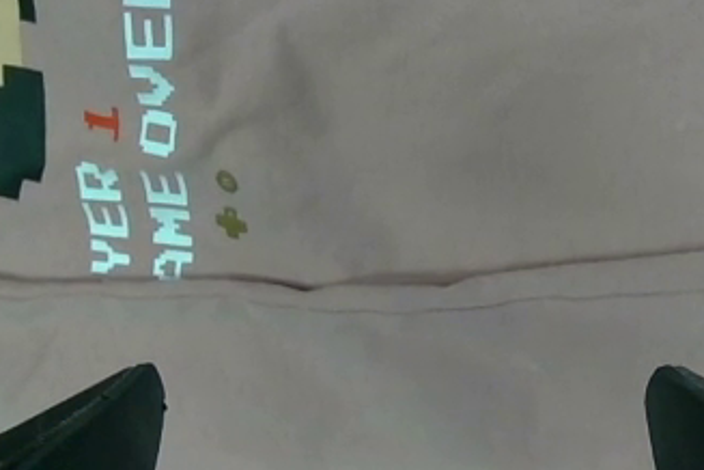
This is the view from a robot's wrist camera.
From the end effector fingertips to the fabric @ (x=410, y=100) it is 11.5 cm.
